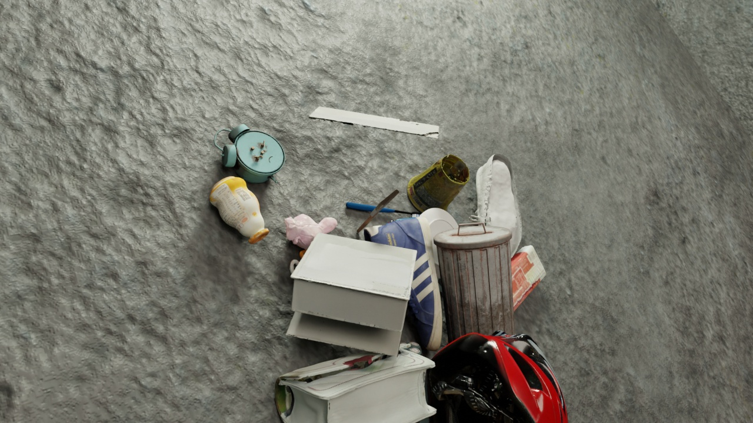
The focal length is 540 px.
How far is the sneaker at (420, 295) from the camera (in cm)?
92.4
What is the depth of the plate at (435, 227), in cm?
102.5
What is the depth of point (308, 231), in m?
0.889
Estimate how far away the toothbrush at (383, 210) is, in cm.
103.8
